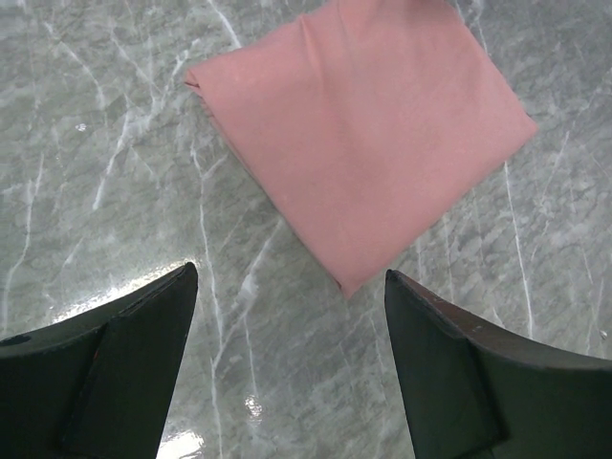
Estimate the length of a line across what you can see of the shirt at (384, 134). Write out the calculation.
Physical size ≈ 20.9 cm
Edge pixels: (296, 19), (444, 211)
Size in the image = √((444 − 296)² + (211 − 19)²) = 242 px
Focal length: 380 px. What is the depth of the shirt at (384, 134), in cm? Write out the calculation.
Distance from the camera = focal length × physical size / size in the image = 380 × 20.9 / 242 = 32.8 cm
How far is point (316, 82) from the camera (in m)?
0.312
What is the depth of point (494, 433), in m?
0.067
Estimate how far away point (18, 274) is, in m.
0.263
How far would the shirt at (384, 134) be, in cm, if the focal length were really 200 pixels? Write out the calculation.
Distance from the camera = focal length × physical size / size in the image = 200 × 20.9 / 242 = 17.3 cm
